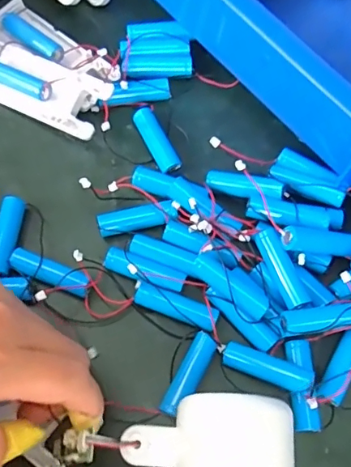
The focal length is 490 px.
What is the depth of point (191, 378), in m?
0.276
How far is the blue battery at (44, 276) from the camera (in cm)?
29.6
